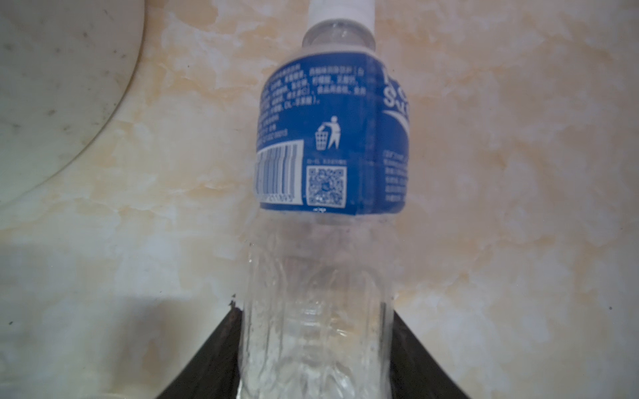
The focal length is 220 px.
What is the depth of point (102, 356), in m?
0.113
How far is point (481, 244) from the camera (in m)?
0.141
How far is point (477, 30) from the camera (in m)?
0.154
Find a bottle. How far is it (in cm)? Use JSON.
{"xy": [331, 164], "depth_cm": 6.7}
